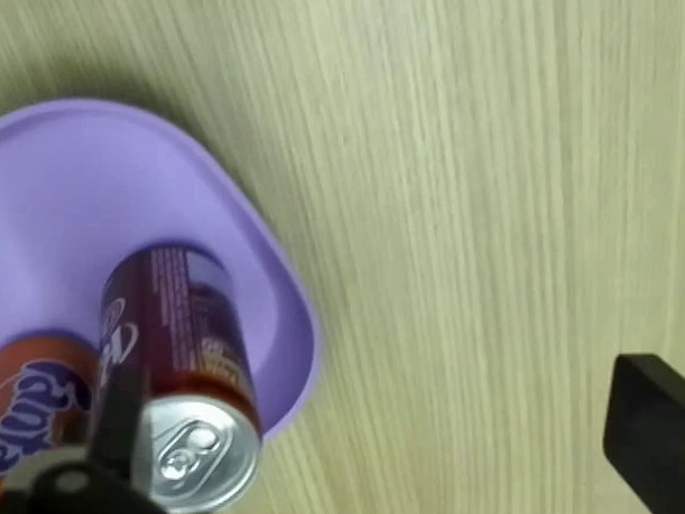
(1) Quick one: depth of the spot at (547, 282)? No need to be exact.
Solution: 40 centimeters
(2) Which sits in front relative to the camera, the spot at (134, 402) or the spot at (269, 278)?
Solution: the spot at (134, 402)
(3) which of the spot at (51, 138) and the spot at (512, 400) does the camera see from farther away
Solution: the spot at (512, 400)
